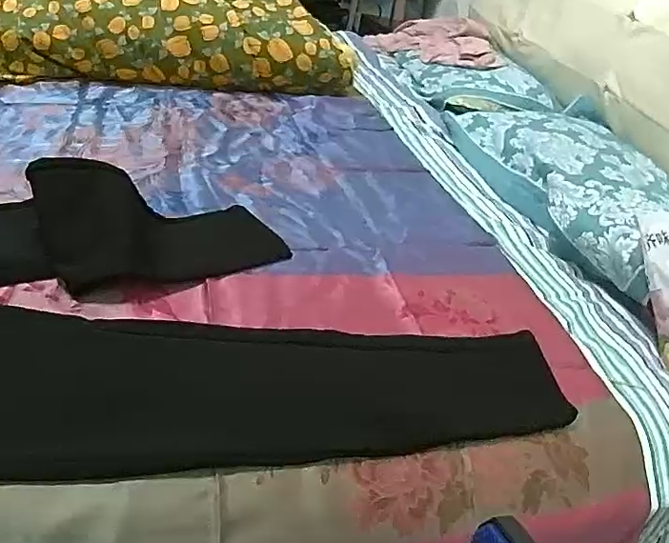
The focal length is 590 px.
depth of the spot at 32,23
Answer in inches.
42.0
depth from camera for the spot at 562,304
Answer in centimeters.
77.2
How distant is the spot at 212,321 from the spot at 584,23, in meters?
1.302
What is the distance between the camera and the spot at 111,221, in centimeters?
61.1
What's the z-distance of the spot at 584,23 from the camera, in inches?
52.8
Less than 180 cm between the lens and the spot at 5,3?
yes
